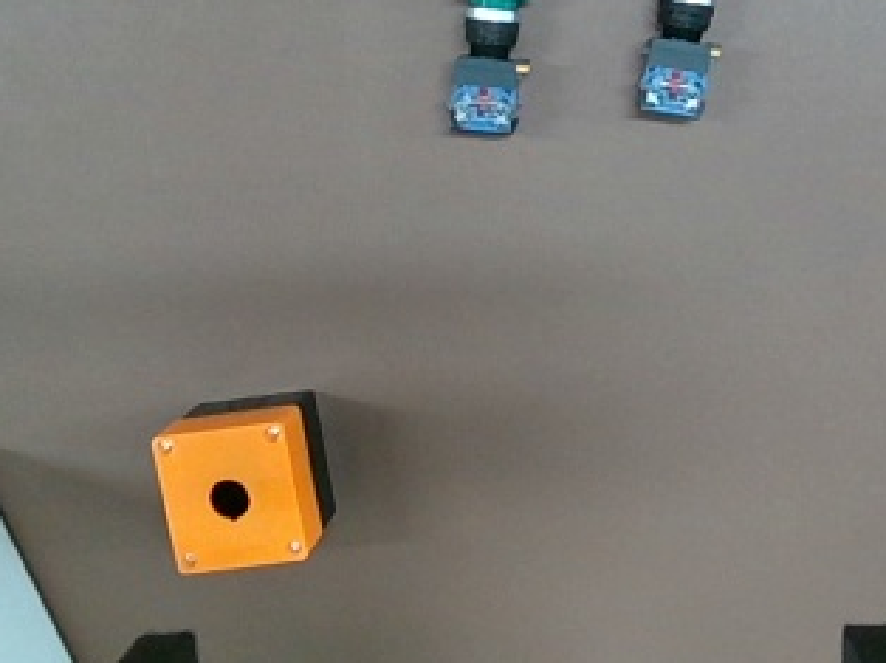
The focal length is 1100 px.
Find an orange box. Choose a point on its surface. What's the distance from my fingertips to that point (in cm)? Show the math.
Where the fingertips would meet: at (521, 647), depth ≈ 16.4 cm
Orange box: at (238, 464), depth ≈ 57.6 cm
Forward = object depth - fingertip depth = 57.6 - 16.4 = 41.2 cm
Right of the fingertips ≈ -17.7 cm
Down from the fingertips ≈ 5.3 cm
Total distance = sqrt(forward^2 + right^2 + down^2) = sqrt(41.2^2 + (-17.7)^2 + 5.3^2) = 45.2 cm
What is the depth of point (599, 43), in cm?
59.9
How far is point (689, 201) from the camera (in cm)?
61.1
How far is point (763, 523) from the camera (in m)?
0.64
